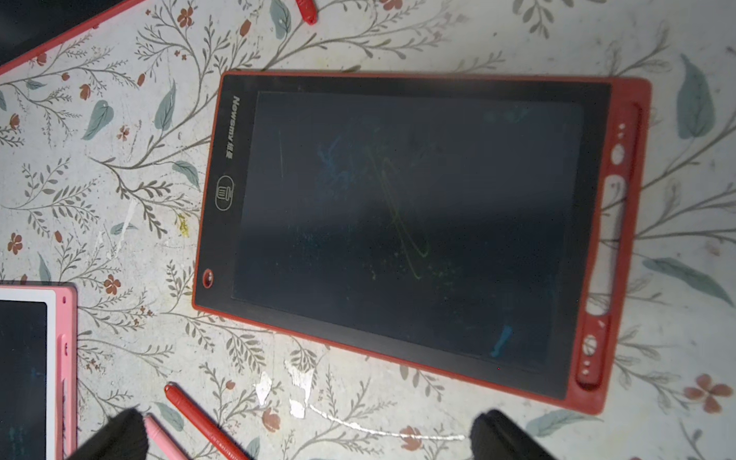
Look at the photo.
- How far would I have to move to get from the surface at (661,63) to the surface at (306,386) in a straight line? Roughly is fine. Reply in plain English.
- Straight-line distance, the surface at (661,63) to the surface at (306,386): 23 cm.
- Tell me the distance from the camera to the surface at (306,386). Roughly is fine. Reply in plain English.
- The surface at (306,386) sits 20 cm from the camera.
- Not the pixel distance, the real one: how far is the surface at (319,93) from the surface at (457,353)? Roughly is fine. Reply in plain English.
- A straight line from the surface at (319,93) to the surface at (457,353) would be 15 cm long.
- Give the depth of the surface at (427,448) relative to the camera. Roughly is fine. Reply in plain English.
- From where the picture was taken, the surface at (427,448) is about 19 cm away.
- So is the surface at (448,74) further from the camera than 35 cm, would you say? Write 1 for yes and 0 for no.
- 0
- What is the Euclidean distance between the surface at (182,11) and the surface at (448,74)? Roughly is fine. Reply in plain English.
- Measured in 3D, the distance from the surface at (182,11) to the surface at (448,74) is 18 cm.
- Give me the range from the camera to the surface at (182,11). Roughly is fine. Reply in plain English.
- The image puts the surface at (182,11) at a depth of 22 cm.
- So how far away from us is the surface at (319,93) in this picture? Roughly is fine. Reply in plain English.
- The distance from the camera to the surface at (319,93) comes out to 20 cm.
